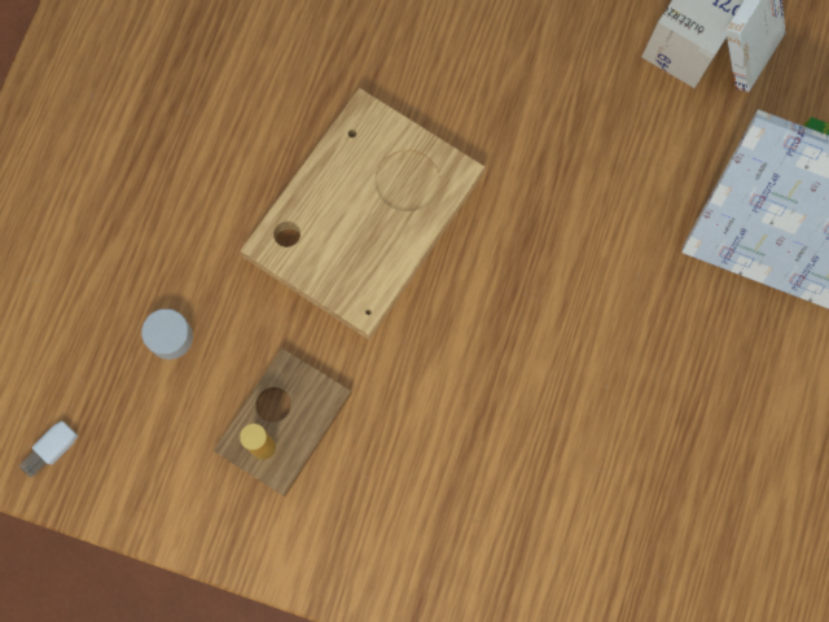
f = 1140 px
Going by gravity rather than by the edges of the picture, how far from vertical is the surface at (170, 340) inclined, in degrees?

90

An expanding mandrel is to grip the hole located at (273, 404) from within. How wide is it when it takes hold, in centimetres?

2.5

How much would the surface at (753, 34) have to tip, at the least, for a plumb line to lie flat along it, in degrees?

25

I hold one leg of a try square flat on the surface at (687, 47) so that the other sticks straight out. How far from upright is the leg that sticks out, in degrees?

89

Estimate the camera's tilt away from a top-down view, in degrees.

13

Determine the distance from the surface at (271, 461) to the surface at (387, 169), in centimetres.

22.9

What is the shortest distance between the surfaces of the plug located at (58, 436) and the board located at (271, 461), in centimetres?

9.7

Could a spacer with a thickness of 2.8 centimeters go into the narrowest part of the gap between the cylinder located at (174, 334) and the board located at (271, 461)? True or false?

true

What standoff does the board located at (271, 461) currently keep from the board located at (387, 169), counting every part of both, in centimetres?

3.9

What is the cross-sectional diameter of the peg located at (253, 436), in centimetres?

1.7

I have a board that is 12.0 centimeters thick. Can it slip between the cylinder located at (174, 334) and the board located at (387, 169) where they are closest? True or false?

false

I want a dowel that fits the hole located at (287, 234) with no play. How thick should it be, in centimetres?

2.0

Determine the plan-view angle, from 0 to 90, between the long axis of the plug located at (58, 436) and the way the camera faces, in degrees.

38

